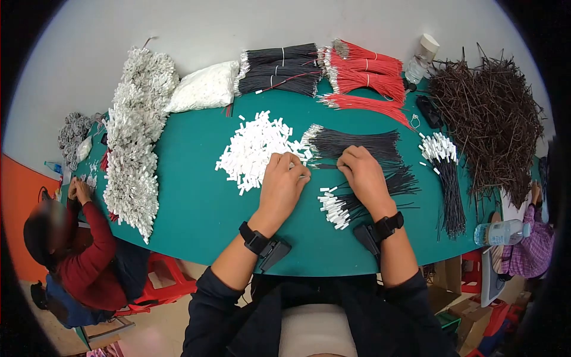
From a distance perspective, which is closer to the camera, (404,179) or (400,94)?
(404,179)

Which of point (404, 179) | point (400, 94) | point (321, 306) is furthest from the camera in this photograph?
point (400, 94)

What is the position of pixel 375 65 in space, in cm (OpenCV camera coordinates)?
(26.5, -32.9, 38.9)

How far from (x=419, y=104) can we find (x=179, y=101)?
0.714m

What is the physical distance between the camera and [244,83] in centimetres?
44.4

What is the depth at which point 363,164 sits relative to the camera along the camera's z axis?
11.70 inches

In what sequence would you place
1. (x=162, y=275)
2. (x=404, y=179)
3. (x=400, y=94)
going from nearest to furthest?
(x=404, y=179)
(x=400, y=94)
(x=162, y=275)

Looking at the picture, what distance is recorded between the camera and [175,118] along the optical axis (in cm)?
48.1

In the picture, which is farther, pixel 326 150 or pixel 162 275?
pixel 162 275

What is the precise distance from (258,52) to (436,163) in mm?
578

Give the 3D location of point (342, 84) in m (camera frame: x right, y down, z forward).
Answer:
(0.161, -0.258, 0.417)

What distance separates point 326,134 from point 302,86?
15.8 centimetres

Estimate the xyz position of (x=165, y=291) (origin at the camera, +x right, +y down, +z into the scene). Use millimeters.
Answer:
(-718, 677, 815)

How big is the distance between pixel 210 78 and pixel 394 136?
0.522m

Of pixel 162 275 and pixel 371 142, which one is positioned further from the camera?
pixel 162 275

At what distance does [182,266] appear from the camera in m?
1.017

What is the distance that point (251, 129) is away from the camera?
1.410 ft

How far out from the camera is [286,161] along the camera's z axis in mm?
338

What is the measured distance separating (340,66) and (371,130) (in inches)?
7.63

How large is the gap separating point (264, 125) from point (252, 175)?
12.7 cm

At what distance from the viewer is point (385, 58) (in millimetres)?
389

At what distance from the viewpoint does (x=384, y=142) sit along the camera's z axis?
380mm

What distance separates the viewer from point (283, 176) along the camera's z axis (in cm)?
31.6
